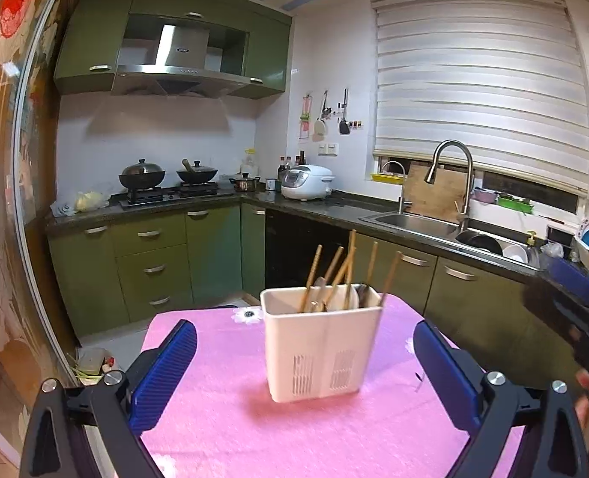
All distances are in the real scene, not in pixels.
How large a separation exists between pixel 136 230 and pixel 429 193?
5.383ft

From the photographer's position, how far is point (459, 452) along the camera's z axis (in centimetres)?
20.4

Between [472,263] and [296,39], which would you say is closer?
[472,263]

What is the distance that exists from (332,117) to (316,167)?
0.496 metres

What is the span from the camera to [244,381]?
1.163 ft

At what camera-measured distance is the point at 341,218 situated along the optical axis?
115.7 cm

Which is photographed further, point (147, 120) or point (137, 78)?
point (147, 120)

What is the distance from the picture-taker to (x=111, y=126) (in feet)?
4.700

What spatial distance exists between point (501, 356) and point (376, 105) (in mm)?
1598

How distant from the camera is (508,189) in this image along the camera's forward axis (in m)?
1.053

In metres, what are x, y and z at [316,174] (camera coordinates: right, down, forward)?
(0.131, -0.384, 1.543)

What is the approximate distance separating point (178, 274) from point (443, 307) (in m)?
1.468

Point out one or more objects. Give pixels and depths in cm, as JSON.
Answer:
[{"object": "pink mat", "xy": [264, 449], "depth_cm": 24.2}, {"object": "white utensil caddy", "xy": [322, 346], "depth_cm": 29.1}]

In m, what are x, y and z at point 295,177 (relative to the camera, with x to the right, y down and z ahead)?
(0.004, -0.364, 1.542)

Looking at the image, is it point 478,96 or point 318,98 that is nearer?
point 478,96

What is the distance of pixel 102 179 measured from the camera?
148.1 cm

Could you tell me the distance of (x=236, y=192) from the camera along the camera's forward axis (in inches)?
71.40

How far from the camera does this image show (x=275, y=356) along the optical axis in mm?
287
